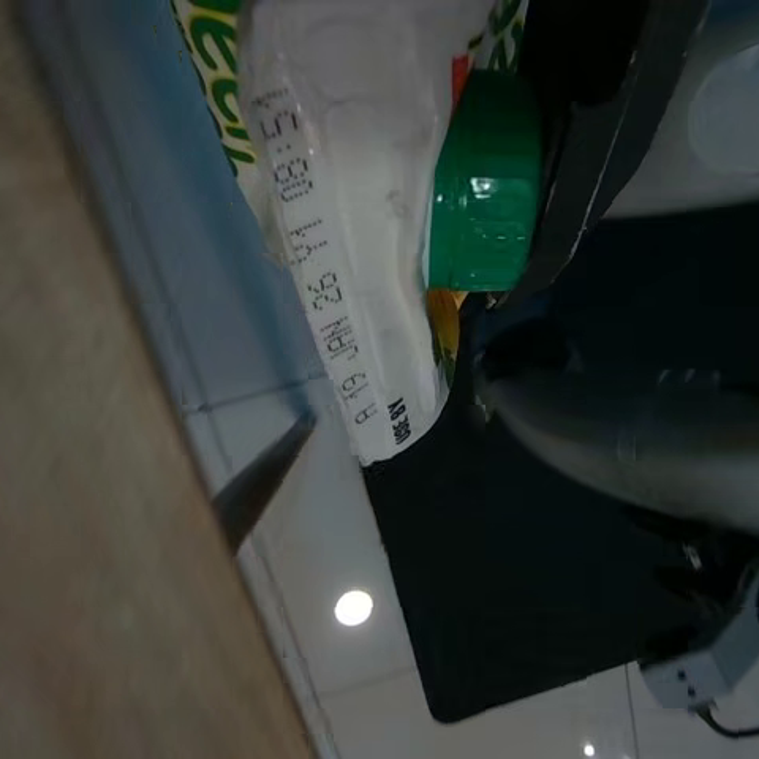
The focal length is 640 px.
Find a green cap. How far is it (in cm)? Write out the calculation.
Location: (487, 174)
Opposite edges: (434, 176), (540, 187)
Size in pixels = sqrt((540 - 434)^2 + (187 - 176)^2) = 107 px
Actual size: about 1.2 cm
Distance = focal length * actual size / size in pixels = 640 * 1.2 / 107 = 7.2 cm
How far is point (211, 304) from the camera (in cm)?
91.2
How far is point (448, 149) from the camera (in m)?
0.070
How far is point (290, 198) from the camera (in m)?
0.065
